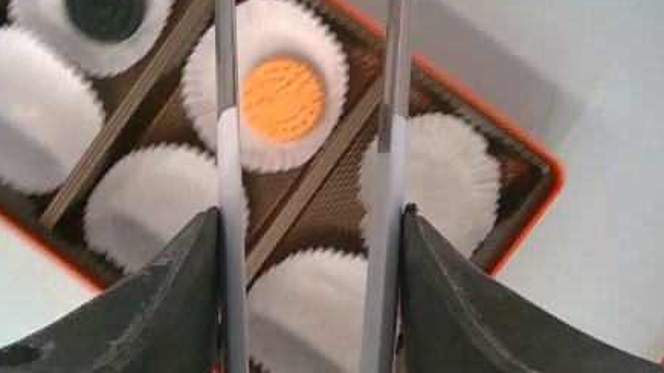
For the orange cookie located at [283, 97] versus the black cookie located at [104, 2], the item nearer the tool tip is the orange cookie.
